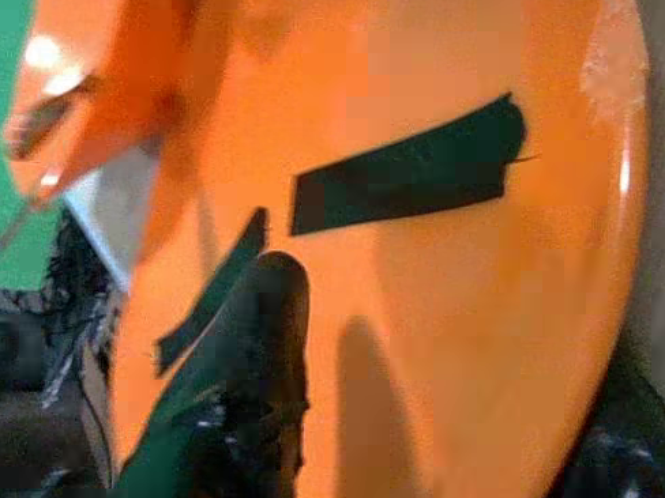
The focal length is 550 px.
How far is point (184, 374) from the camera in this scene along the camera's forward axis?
0.071m

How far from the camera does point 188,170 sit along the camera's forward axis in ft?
0.758

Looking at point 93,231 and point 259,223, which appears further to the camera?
point 93,231

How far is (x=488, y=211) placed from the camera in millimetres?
99

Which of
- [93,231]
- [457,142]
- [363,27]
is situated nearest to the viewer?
[457,142]

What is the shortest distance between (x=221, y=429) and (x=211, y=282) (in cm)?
13.9

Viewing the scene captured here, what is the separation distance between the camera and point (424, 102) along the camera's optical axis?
4.74 inches

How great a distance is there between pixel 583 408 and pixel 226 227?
0.492 ft

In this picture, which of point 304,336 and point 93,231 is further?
point 93,231

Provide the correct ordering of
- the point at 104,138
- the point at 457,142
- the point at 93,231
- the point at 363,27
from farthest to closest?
the point at 93,231 → the point at 104,138 → the point at 363,27 → the point at 457,142

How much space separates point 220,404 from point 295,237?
95 millimetres

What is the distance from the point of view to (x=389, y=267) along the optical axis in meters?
0.122

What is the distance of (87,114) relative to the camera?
20.5cm

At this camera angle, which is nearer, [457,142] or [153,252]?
[457,142]

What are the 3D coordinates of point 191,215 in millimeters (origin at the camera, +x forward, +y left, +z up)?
(223, 56, 14)

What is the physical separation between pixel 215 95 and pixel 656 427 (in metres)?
0.197

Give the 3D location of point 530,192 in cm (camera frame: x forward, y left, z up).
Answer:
(9.0, -3.3, 0.9)

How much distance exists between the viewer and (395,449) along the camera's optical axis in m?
0.107

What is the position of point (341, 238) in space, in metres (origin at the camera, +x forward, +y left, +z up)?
(0.138, -0.002, 0.003)

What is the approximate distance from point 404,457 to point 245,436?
0.162ft

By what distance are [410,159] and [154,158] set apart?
7.43 inches

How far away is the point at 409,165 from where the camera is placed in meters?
0.121

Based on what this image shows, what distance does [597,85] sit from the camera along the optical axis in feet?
0.251
